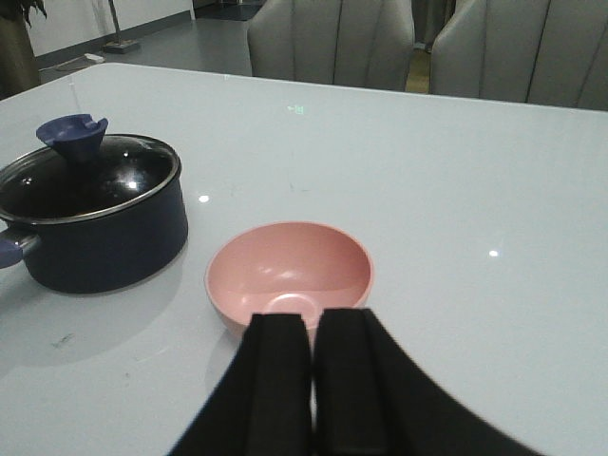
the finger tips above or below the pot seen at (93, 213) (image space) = below
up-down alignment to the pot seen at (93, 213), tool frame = down 0.063 meters
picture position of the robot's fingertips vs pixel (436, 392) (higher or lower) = higher
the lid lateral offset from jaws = left 0.230 meters
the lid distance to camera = 0.423 meters
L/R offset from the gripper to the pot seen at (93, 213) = left 0.177 meters
